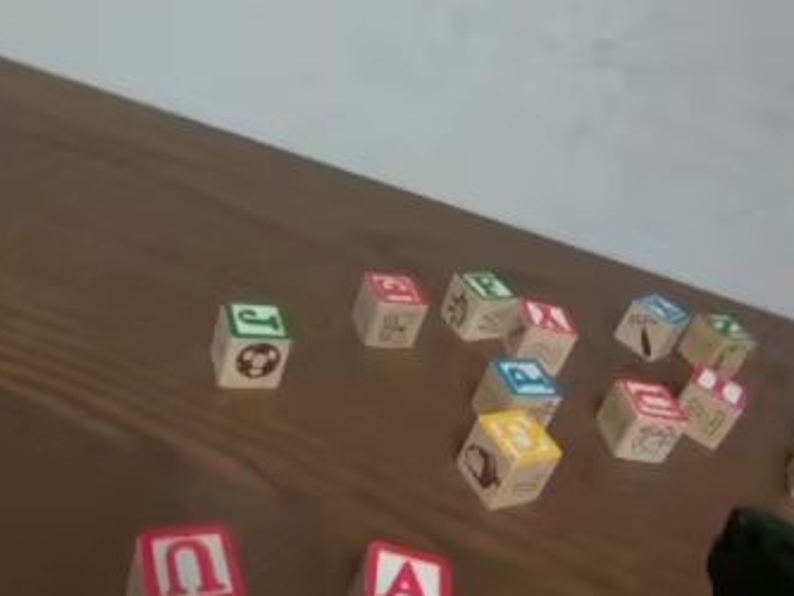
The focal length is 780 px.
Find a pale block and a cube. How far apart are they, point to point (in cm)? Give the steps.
Pale block: pixel (392, 299), depth ≈ 41.8 cm
Cube: pixel (509, 456), depth ≈ 33.4 cm
Offset in the image plane ≈ 7.9 cm
Depth offset = 41.8 - 33.4 = 8.4 cm
Total distance = √(offset in the image plane² + depth offset²) = √(7.9² + 8.4²) = 11.5 cm
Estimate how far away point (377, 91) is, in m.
0.595
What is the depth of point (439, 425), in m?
0.387
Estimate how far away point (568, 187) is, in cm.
60.2
